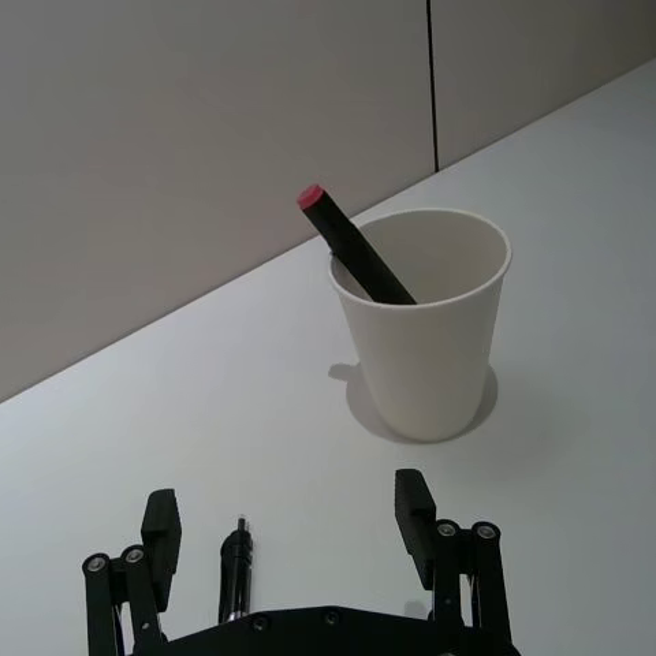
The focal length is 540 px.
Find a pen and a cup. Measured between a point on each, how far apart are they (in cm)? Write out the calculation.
Pen: at (237, 552), depth ≈ 28.2 cm
Cup: at (424, 351), depth ≈ 26.1 cm
Gap in the image plane ≈ 14.1 cm
Depth gap = 28.2 − 26.1 = 2.1 cm
Total distance = √(gap in the image plane² + depth gap²) = √(14.1² + 2.1²) = 14.3 cm
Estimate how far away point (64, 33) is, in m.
0.357
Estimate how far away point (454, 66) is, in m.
0.533
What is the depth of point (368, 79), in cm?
49.2
